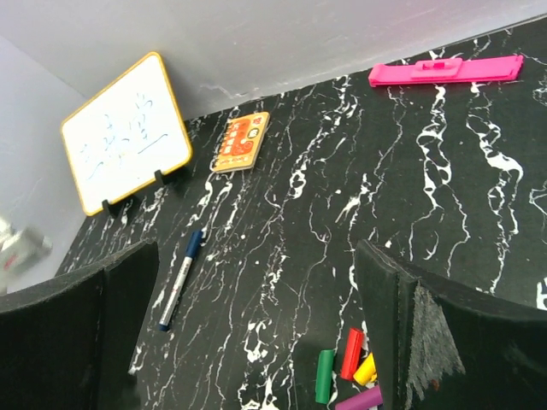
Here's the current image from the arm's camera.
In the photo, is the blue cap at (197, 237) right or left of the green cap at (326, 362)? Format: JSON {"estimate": "left"}
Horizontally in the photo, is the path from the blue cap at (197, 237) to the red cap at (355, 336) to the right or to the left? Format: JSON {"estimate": "right"}
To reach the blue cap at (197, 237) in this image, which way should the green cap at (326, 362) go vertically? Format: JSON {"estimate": "up"}
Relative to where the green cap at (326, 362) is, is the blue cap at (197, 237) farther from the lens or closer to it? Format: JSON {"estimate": "farther"}
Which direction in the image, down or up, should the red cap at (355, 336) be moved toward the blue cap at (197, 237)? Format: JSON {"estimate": "up"}
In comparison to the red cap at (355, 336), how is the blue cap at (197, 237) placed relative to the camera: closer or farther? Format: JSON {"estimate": "farther"}
